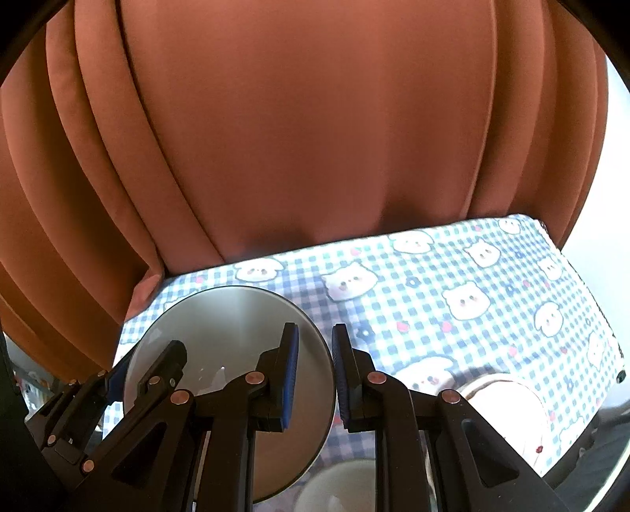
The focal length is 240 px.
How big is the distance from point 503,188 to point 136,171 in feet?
2.63

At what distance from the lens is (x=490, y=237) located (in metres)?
0.49

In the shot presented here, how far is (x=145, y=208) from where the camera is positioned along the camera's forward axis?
1.086ft

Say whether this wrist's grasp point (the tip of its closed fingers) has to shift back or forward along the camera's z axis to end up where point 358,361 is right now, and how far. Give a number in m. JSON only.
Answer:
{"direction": "back", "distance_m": 0.038}

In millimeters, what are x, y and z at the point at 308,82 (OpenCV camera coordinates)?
(-6, -265, 269)

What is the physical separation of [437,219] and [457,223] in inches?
2.36

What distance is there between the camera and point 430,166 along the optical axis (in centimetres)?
40.3

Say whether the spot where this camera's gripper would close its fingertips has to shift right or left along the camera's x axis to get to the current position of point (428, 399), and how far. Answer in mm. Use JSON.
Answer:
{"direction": "right", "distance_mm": 41}

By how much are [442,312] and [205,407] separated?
40.2 centimetres

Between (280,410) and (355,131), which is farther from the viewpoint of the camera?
(355,131)

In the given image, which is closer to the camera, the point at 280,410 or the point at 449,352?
the point at 280,410

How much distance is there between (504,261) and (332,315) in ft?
1.39

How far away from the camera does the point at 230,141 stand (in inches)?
12.36

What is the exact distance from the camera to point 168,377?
0.11 m

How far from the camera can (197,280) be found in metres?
0.48

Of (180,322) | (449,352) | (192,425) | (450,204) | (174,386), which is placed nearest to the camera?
(192,425)

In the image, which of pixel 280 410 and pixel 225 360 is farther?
pixel 225 360

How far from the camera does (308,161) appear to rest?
1.210ft

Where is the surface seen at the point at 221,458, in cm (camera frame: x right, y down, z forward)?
(-2.3, 4.8, 4.5)

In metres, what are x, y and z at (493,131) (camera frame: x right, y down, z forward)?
(0.399, -0.306, 0.359)

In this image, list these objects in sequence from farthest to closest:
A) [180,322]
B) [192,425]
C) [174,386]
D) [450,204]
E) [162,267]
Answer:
1. [450,204]
2. [162,267]
3. [180,322]
4. [174,386]
5. [192,425]

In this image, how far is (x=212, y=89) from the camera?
0.24m

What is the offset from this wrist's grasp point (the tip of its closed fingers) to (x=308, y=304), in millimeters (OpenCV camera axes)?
(-9, 23, 286)

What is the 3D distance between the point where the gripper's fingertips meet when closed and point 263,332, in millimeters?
29

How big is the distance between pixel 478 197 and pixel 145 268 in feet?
2.88

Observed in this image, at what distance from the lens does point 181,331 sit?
132 millimetres

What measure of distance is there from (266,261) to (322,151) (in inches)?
9.80
